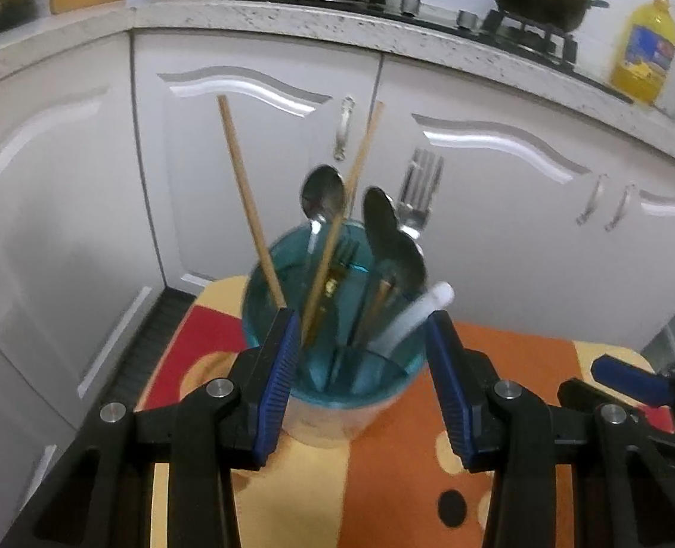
1. what is distance of the spot at pixel column 291, row 172 to the camera
(Unit: millimetres) A rough figure will do.
approximately 620 mm
2. The utensil cup @ column 331, row 321 to the spot at pixel column 291, row 172, how far (millimetres)? A rough figure will do.
approximately 411 mm
3. Quick one: how much further out is the spot at pixel column 135, row 44 than the spot at pixel column 405, row 332 (millimetres)? A rough figure will do.
approximately 251 mm
4. Camera-to-utensil cup @ column 331, row 321 range (millimetres)? A rough figure will do.
approximately 275 mm
5. Which is the far one, the spot at pixel column 156, row 489 or the spot at pixel column 434, row 230?
the spot at pixel column 434, row 230
